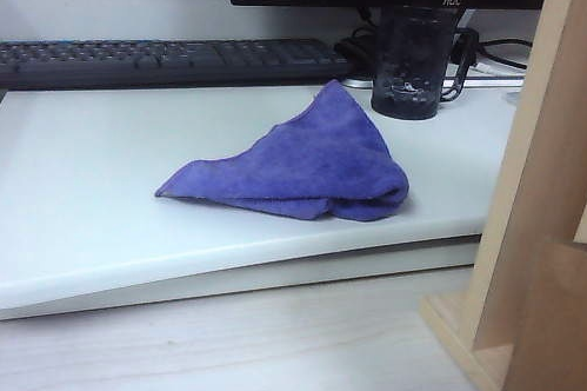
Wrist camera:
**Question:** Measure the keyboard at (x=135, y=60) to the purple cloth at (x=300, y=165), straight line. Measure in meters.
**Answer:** 0.322

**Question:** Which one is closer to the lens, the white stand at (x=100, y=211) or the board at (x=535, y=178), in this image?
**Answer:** board

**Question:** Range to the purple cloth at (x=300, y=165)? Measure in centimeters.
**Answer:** 36.7

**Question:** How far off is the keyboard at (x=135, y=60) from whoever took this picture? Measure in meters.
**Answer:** 0.590

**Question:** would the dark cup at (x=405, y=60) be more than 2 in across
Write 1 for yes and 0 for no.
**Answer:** 1

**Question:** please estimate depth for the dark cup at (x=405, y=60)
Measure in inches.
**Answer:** 20.7

